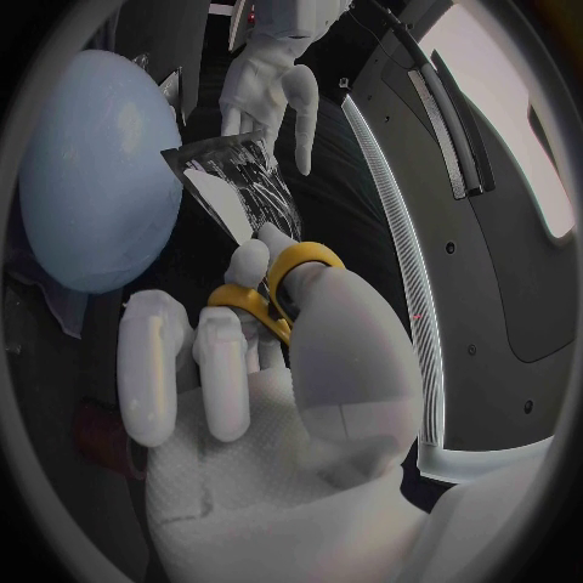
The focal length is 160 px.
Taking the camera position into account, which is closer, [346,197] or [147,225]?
[147,225]

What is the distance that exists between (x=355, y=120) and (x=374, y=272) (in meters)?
1.964

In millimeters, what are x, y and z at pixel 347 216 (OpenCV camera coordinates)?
(451, -436, 1108)

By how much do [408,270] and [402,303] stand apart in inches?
9.37

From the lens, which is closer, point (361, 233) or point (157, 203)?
point (157, 203)

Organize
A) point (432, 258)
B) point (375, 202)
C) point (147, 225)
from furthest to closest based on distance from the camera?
point (375, 202), point (432, 258), point (147, 225)

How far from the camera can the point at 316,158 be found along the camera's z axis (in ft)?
3.762

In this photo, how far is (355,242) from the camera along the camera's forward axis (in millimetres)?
1067

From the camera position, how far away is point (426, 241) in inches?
40.37

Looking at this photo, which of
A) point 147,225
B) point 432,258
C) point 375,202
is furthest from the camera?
point 375,202

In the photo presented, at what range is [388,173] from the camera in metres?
1.346

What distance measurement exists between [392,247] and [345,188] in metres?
0.625

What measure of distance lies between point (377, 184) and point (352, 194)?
1.853ft

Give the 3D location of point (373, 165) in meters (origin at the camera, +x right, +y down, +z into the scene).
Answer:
(0.993, -1.144, 1.510)

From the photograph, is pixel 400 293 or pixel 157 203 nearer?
pixel 157 203

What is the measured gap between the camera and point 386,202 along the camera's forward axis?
4.527 ft

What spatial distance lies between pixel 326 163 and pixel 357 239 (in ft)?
1.953

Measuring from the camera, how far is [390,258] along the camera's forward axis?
125.3 centimetres

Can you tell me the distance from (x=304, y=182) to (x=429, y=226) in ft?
3.471

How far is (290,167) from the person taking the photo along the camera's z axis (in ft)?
3.229

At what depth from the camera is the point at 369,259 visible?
43.35 inches

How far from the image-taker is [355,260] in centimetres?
102.0

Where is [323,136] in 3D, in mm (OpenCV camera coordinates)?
(371, -1230, 1333)
